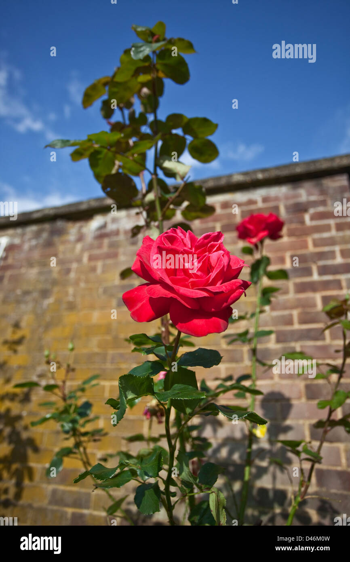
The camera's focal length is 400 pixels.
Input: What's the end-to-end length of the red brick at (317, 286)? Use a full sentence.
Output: Measured along its longest side, the red brick at (317, 286) is about 0.20 m.
